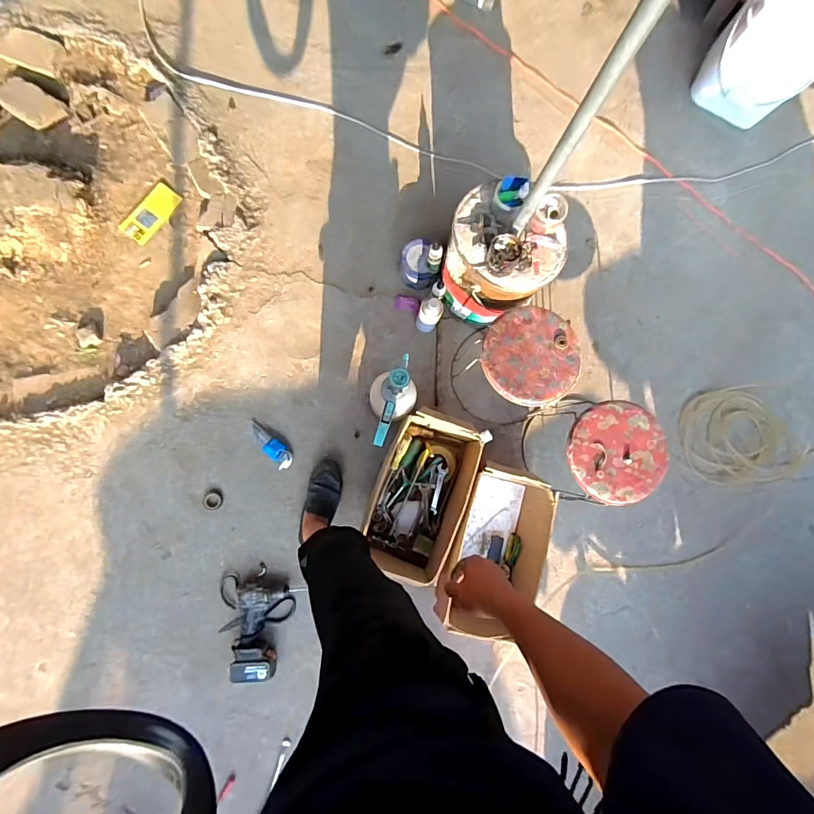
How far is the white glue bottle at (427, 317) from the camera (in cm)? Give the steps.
Opposite edges: (434, 297), (423, 332)
Physical span: about 11.0 cm
Apparent span = sqrt((434 - 423)^2 + (332 - 297)^2) = 37 px
Focal length: about 420 px
Depth = focal length * physical span / apparent span = 420 * 11.0 / 37 = 124.9 cm
